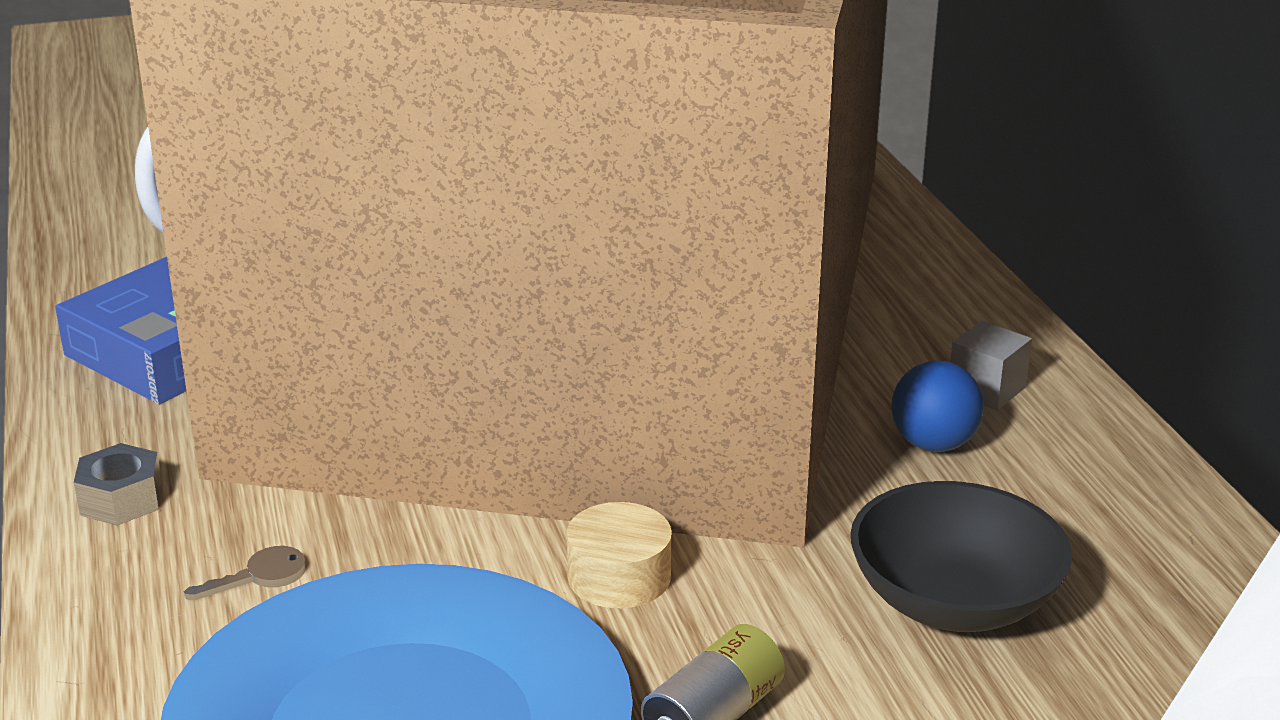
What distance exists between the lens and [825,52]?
0.624 m

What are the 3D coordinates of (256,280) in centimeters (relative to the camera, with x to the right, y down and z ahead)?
(-15.2, -3.2, 71.5)

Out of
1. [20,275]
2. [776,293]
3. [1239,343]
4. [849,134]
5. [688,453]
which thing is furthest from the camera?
[1239,343]

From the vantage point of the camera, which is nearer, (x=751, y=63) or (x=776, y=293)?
(x=751, y=63)

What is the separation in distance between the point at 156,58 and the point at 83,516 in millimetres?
198

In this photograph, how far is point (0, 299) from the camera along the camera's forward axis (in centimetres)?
232.9

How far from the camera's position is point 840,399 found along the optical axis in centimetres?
82.9

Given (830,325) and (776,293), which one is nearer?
(776,293)

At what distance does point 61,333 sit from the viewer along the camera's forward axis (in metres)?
0.854

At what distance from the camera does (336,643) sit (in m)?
0.666

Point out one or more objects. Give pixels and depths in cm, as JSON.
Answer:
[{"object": "cube", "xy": [994, 361], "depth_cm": 81.1}, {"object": "ball", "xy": [937, 406], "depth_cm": 76.6}]

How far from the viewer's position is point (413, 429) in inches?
29.02

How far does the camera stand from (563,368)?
2.325ft

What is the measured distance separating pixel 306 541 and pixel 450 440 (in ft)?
0.234

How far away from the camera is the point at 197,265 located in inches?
28.22

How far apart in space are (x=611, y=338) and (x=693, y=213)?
0.064 meters

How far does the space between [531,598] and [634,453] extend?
7.8cm

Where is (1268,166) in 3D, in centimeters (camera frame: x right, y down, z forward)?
(37.3, -11.5, 106.7)
